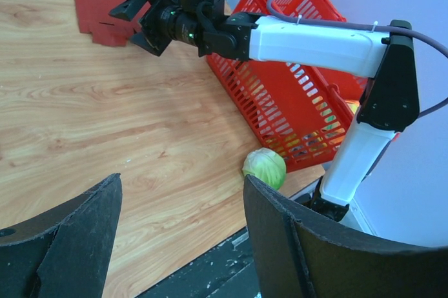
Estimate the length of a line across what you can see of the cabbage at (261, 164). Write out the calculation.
Physical size ≈ 9.1 cm
Edge pixels: (246, 158), (285, 174)
Size in the image = √((285 − 246)² + (174 − 158)²) = 42 px
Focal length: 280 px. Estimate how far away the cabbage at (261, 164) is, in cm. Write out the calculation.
Depth = focal length × physical size / size in the image = 280 × 9.1 / 42 = 60.7 cm
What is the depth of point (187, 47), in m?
0.75
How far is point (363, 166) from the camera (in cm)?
46.8
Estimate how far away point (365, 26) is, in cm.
37.4
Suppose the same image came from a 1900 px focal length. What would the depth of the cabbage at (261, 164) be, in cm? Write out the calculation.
Depth = focal length × physical size / size in the image = 1900 × 9.1 / 42 = 411.7 cm
